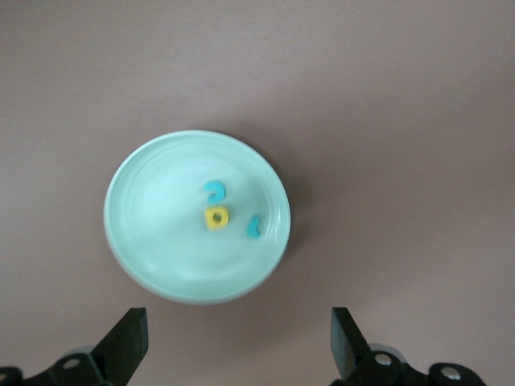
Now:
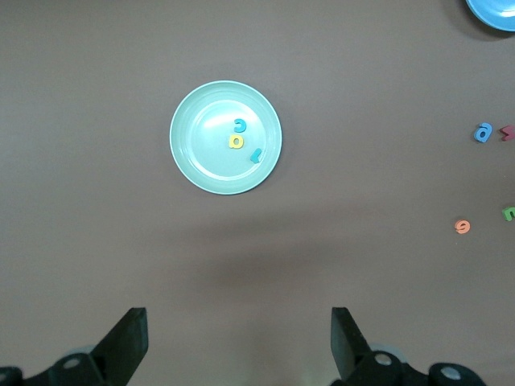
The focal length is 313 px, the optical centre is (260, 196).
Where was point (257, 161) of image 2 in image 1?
[257, 233]
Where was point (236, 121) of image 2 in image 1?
[209, 186]
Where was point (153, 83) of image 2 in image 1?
[60, 162]
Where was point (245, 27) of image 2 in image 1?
[176, 26]
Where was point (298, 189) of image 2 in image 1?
[331, 253]
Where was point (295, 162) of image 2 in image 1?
[317, 218]
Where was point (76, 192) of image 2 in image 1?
[14, 341]
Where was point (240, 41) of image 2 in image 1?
[174, 53]
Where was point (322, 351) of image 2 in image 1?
out of view
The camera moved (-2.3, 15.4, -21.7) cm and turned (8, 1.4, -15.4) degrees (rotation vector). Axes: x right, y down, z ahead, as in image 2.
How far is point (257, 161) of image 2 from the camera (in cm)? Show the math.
Match in image 1: (257, 233)
Lens distortion: small
Without the rotation = (257, 233) rotated by (-8, -1.4, 15.4) degrees = (233, 275)
Parallax in y = 275 - 161 = 114 px
Pixels from centre = 275 - 196 = 79 px
Depth = (focal length * move down - pixels from centre * move ahead) / parallax = (313 * 15.4 - 79 * (-21.7)) / 114 = (4820.2 - (-1714.3)) / 114 = 6534.5 / 114 = 57.3 cm
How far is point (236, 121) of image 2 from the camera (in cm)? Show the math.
Match in image 1: (209, 186)
Lens distortion: small
Without the rotation = (209, 186) rotated by (-8, -1.4, 15.4) degrees = (200, 215)
Parallax in y = 215 - 121 = 94 px
Pixels from centre = 215 - 196 = 19 px
Depth = (focal length * move down - pixels from centre * move ahead) / parallax = (313 * 15.4 - 19 * (-21.7)) / 94 = (4820.2 - (-412.3)) / 94 = 5232.5 / 94 = 55.7 cm
